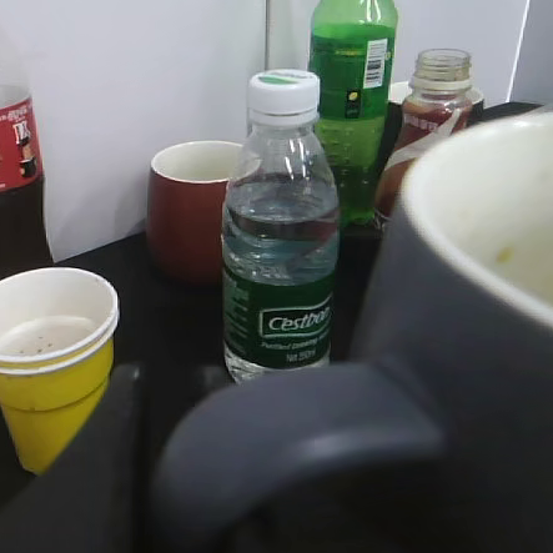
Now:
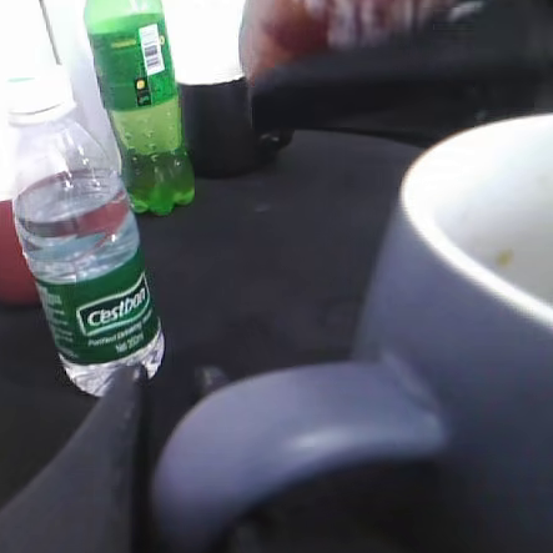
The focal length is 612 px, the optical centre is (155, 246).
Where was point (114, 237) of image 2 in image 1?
[316, 252]
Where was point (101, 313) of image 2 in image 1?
[283, 321]
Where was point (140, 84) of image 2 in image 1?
[353, 95]
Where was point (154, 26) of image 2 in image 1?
[384, 41]
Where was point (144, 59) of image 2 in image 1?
[364, 71]
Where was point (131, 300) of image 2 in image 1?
[315, 315]
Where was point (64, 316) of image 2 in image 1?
[245, 312]
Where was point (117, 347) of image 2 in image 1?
[288, 356]
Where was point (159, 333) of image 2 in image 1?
[327, 354]
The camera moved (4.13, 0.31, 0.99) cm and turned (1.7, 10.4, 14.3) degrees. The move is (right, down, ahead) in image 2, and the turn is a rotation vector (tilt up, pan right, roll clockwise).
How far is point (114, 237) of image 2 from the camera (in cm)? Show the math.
Match in image 1: (316, 252)
Lens distortion: small
Corrected for the turn = (316, 252) rotated by (-1.7, -10.4, -14.3) degrees = (201, 244)
Disparity in x = 201 − 114 = 87 px
Pixels from centre = 201 − 155 = 46 px
Depth = (focal length × move right − pixels from centre × move ahead) / disparity = (612 × 4.13 − 46 × 0.99) / 87 = (2527.56 − 45.54) / 87 = 2482.02 / 87 = 28.5 cm
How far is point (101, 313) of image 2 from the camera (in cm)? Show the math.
Match in image 1: (283, 321)
Lens distortion: small
Corrected for the turn = (283, 321) rotated by (-1.7, -10.4, -14.3) degrees = (188, 318)
Disparity in x = 188 − 101 = 87 px
Pixels from centre = 188 − 155 = 33 px
Depth = (focal length × move right − pixels from centre × move ahead) / disparity = (612 × 4.13 − 33 × 0.99) / 87 = (2527.56 − 32.67) / 87 = 2494.89 / 87 = 28.7 cm
